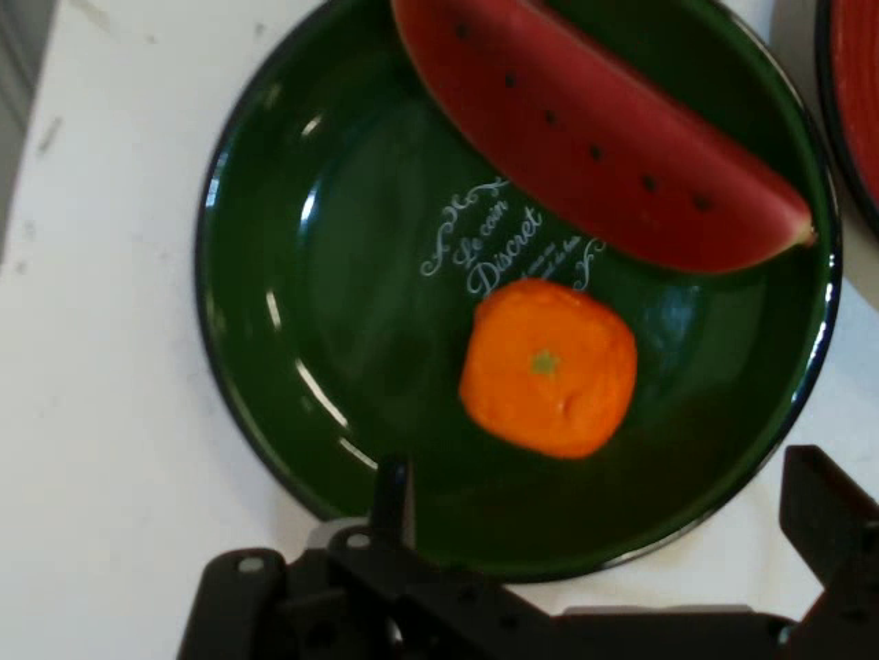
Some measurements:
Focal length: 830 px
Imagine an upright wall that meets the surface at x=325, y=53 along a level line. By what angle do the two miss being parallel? approximately 31°
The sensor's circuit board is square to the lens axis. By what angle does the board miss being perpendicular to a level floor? approximately 80°
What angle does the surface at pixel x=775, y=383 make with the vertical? approximately 33°
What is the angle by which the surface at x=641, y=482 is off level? approximately 45°
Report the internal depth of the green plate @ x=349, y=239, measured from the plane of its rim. approximately 1.3 in
